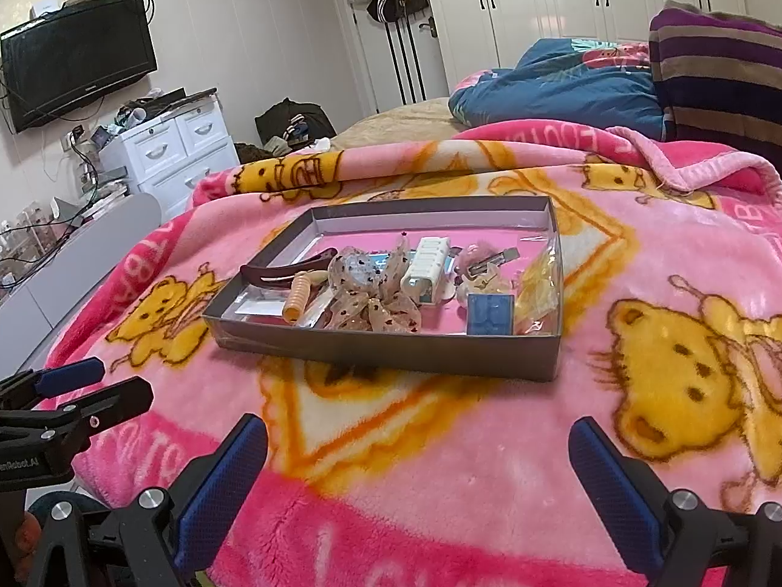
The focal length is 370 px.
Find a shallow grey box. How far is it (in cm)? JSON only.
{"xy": [384, 352], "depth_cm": 25.5}
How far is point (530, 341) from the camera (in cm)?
21.7
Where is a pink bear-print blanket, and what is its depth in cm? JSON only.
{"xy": [542, 463], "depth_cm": 18.8}
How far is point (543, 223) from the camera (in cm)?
38.8
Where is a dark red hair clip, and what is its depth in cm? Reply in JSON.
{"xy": [280, 276], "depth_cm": 35.0}
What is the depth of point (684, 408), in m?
0.185
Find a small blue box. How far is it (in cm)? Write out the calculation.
Location: (489, 312)
Edges: (466, 314), (513, 315)
Size in the image = √((513 − 466)² + (315 − 314)²) = 47 px
Actual size ≈ 3.1 cm
Distance from the camera = focal length × actual size ÷ size in the image = 370 × 3.1 ÷ 47 = 24.4 cm
